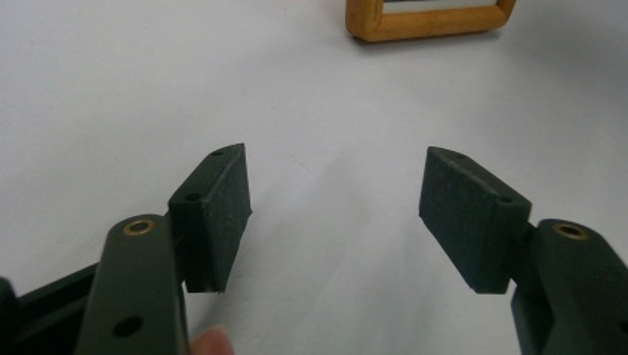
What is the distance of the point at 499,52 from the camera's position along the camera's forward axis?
0.224 metres

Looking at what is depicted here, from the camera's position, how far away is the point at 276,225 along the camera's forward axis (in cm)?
12.3

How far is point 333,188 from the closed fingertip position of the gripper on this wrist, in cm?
3.1

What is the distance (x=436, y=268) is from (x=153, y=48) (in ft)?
0.544

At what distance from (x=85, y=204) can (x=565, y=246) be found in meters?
0.139

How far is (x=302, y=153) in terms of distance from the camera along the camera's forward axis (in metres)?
0.144

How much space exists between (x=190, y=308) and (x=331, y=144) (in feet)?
0.290

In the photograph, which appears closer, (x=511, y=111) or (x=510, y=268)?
(x=510, y=268)

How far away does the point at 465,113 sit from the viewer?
0.598 feet

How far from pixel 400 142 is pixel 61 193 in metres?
0.142

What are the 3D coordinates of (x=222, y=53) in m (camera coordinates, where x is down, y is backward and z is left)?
(-0.064, -0.166, 0.047)

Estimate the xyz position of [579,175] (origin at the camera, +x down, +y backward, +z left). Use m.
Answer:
(-0.001, -0.175, -0.146)

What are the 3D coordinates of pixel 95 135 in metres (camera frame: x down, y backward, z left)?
(-0.017, -0.127, 0.087)

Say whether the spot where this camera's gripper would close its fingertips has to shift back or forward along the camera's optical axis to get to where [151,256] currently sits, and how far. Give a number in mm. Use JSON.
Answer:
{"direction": "back", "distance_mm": 49}

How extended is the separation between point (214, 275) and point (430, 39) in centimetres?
20.9

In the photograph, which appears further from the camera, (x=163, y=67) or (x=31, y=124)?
(x=163, y=67)

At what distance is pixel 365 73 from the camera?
18.3cm

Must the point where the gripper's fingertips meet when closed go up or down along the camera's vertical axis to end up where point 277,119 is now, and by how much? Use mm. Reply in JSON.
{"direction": "up", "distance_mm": 23}

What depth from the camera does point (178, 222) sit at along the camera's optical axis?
2.77 inches

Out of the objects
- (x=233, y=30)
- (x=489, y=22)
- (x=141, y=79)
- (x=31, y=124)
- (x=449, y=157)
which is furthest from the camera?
(x=489, y=22)

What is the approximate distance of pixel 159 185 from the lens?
12.2 cm

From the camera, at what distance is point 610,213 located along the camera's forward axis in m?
0.164

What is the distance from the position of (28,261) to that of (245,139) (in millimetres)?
84

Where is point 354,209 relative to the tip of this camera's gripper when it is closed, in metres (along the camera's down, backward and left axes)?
(0.018, -0.026, -0.012)

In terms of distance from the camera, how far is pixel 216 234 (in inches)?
2.92

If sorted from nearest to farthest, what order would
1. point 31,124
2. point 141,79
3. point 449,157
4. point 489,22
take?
point 449,157 < point 31,124 < point 141,79 < point 489,22

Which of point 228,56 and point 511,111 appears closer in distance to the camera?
point 228,56
